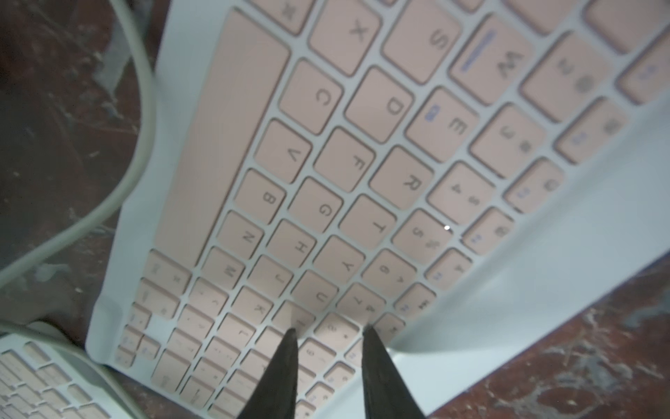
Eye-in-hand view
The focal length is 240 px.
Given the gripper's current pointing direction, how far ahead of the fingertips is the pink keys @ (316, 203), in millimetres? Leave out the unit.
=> 7
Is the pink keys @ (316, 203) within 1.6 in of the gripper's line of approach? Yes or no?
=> no
